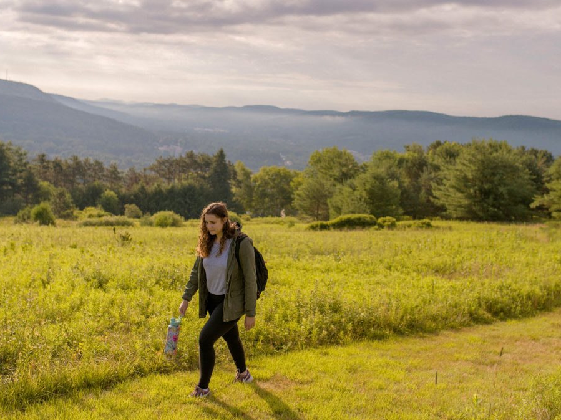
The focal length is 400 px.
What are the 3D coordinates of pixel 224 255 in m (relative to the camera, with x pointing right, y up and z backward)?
(-0.64, -0.53, -4.64)

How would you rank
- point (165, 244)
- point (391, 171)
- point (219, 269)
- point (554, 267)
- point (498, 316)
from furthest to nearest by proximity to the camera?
point (391, 171)
point (165, 244)
point (554, 267)
point (498, 316)
point (219, 269)

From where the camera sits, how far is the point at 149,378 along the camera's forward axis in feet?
17.4

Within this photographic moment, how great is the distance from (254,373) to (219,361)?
61cm

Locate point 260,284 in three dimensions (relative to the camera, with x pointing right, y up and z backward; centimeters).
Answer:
(-23, -90, -483)

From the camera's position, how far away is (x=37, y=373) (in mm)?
4886

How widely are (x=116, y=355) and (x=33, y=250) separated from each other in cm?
928

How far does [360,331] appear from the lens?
740 centimetres

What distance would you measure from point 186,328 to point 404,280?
6811 millimetres

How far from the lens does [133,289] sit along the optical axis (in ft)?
29.3

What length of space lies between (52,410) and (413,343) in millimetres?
5640

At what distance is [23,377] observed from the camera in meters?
4.74

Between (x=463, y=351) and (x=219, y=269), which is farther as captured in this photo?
(x=463, y=351)

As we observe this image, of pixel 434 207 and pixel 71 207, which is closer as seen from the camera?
pixel 434 207

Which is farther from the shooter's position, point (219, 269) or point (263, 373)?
point (263, 373)

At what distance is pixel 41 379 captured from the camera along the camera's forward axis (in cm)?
484

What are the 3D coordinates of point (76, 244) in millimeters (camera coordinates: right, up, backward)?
(-7338, -1252, -14802)

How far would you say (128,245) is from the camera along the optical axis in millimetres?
15680

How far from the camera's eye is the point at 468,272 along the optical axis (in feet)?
40.6

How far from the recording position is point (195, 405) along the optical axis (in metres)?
4.63

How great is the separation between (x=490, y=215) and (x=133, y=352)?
39645mm

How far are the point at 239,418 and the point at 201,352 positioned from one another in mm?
832

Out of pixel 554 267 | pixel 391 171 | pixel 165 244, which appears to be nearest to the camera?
pixel 554 267
